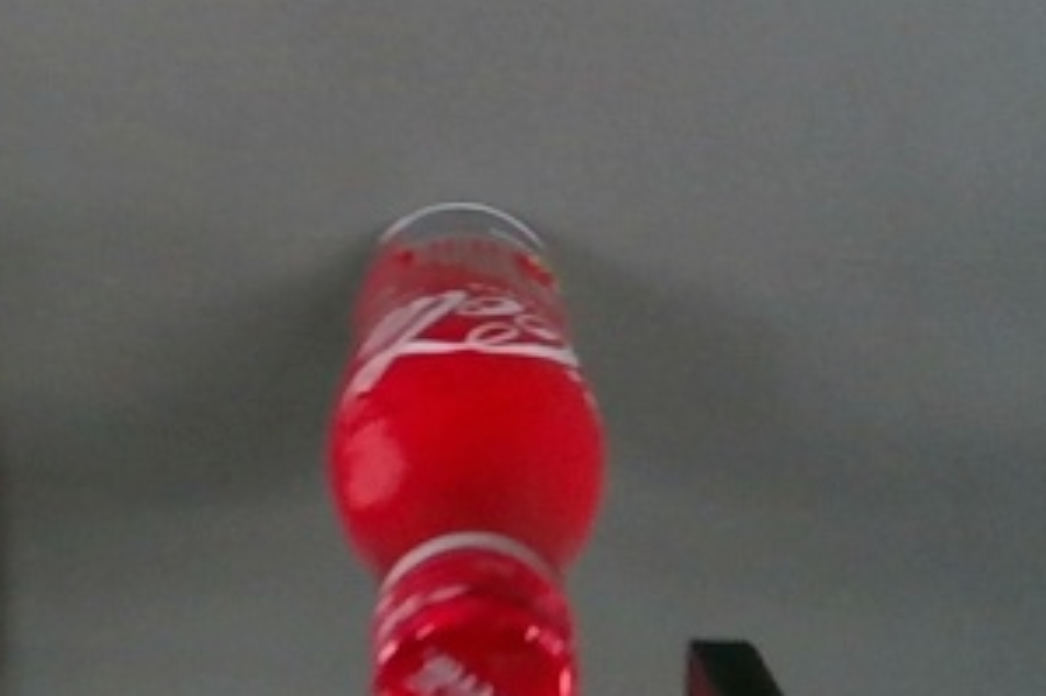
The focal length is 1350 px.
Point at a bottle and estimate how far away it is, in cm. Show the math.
Pixel: (467, 466)
Opposite edges: (330, 494), (603, 494)
Apparent size = 603 - 330 = 273 px
Actual size ≈ 4.9 cm
Depth = focal length * actual size / apparent size = 1350 * 4.9 / 273 = 24.2 cm
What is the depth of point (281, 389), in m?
0.369
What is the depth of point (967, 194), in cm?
35.4
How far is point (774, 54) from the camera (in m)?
0.347
